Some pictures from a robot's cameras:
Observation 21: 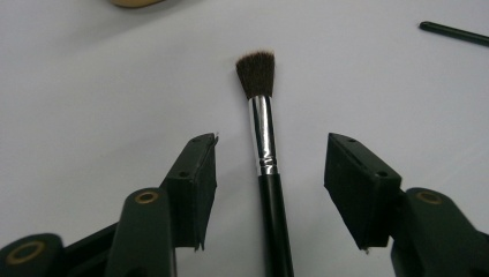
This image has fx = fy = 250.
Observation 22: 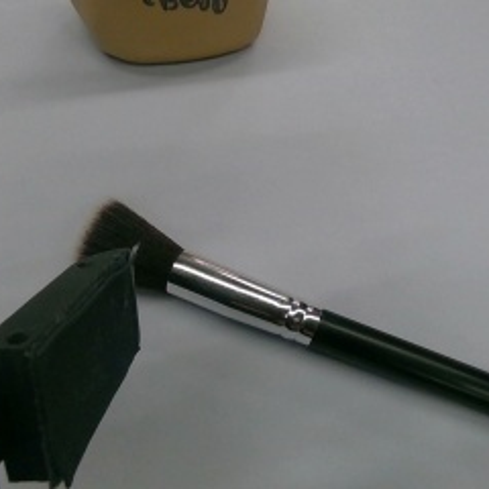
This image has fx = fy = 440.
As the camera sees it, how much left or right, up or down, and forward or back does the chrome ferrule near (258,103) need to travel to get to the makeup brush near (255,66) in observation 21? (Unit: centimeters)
0.2 cm to the left, 2.4 cm up and 0.9 cm forward
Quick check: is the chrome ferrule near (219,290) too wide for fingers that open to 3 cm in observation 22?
no
